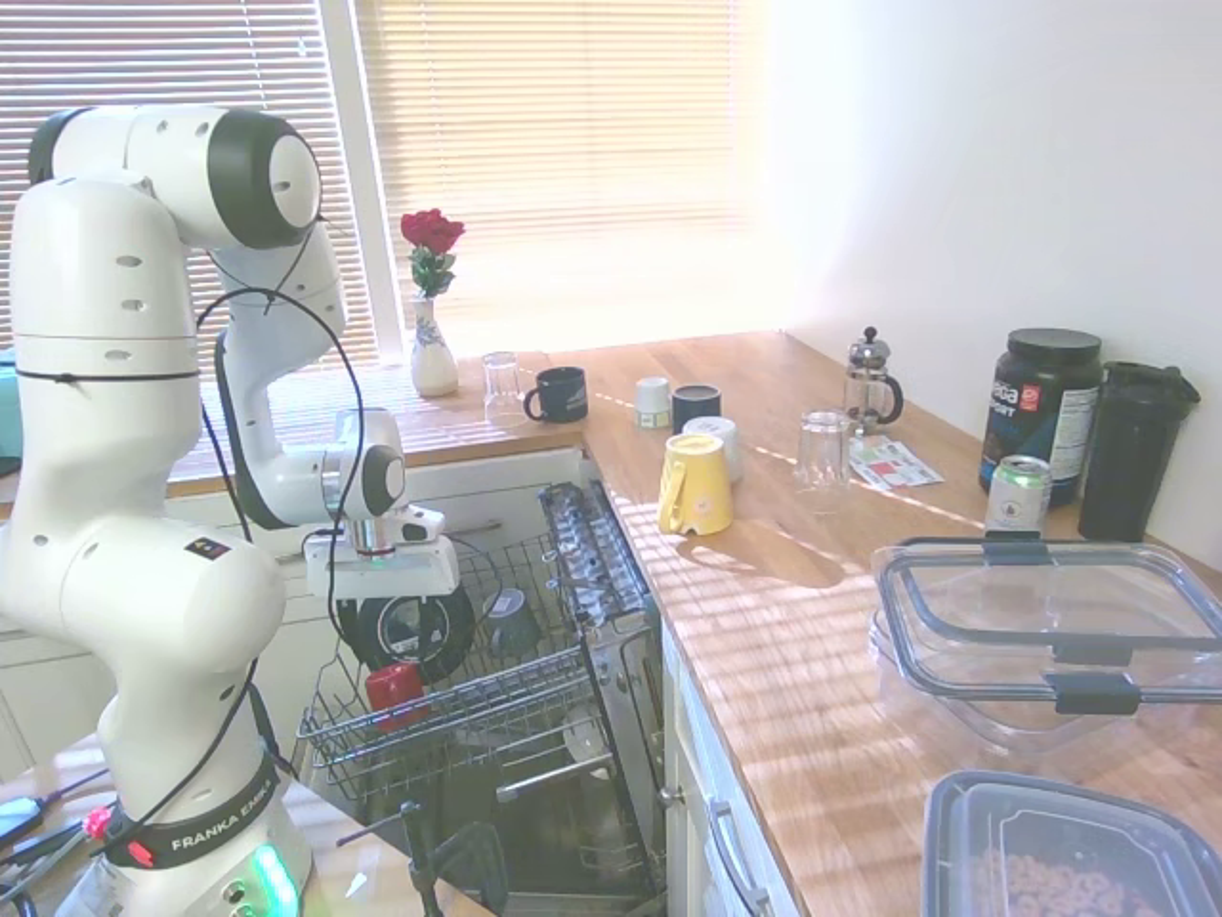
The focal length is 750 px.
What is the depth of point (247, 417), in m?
0.818
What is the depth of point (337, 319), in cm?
76.2
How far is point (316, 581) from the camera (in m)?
1.011
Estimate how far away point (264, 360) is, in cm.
76.0
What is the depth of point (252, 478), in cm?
86.0
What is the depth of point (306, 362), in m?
0.772
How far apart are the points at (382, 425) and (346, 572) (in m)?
0.211
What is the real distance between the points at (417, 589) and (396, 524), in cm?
9.9
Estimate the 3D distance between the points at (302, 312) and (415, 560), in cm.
39.6
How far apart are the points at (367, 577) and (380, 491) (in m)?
0.182
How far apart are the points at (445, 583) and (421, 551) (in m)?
0.055
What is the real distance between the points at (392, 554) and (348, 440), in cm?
18.2
